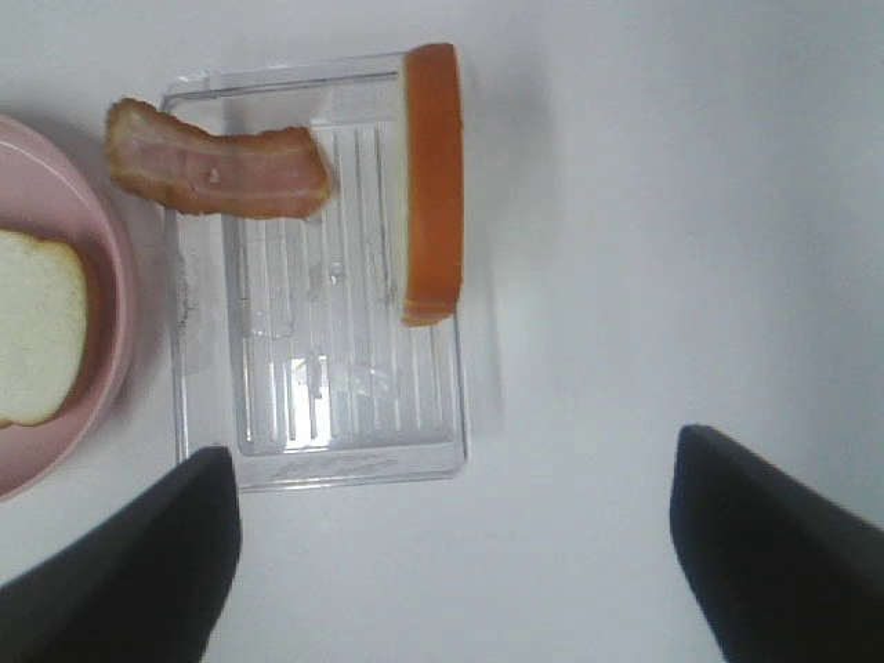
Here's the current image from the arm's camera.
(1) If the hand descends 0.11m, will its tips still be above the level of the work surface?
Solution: Yes
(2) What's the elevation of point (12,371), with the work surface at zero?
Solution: 0.026m
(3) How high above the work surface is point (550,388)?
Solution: 0.000m
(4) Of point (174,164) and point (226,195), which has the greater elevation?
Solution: Point (174,164)
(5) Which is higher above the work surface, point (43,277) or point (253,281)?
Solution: Point (43,277)
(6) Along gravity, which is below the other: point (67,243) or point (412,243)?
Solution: Point (67,243)
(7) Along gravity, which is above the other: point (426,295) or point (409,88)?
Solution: Point (409,88)
